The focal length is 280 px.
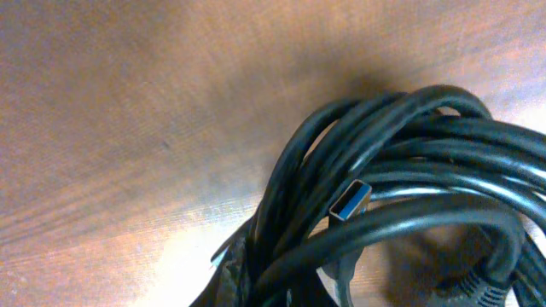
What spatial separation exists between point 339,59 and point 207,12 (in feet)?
0.204

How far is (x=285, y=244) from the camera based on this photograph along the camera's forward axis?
0.281 ft

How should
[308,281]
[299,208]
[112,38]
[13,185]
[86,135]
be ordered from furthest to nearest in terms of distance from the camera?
[13,185] > [86,135] > [112,38] > [299,208] > [308,281]

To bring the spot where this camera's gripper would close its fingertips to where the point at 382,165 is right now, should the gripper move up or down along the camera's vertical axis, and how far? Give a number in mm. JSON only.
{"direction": "up", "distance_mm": 30}

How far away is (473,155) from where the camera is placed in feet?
0.280

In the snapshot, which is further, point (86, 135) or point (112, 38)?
point (86, 135)

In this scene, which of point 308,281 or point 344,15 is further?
point 344,15

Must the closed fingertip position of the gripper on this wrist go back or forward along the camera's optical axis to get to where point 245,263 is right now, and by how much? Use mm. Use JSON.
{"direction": "back", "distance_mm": 22}

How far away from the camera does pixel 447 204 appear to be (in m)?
0.067

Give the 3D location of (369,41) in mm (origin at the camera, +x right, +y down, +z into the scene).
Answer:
(37, -43, 106)

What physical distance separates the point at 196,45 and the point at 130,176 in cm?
8.4

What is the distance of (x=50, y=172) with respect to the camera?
0.581ft

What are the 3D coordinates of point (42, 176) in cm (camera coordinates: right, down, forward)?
(-15.2, 1.4, 18.0)

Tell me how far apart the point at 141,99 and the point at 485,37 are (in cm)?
15.0

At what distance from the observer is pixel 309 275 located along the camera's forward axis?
67mm

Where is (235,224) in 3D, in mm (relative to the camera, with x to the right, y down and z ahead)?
(-20, 36, 144)

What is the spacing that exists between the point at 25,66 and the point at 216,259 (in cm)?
15.9

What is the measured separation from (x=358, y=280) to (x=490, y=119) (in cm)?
8.8

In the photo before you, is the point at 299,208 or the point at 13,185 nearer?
the point at 299,208

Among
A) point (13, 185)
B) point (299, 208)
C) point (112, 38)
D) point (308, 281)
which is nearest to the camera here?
point (308, 281)

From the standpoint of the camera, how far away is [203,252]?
0.506 ft

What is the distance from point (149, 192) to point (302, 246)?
11.4cm

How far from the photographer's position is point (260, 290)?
0.074 m

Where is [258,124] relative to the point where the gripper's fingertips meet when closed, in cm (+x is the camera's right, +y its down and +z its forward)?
(-0.6, -4.8, 3.2)

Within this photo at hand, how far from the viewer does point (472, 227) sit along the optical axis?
4.34 inches

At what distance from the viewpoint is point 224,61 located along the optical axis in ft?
0.410

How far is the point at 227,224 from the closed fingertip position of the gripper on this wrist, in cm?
5.5
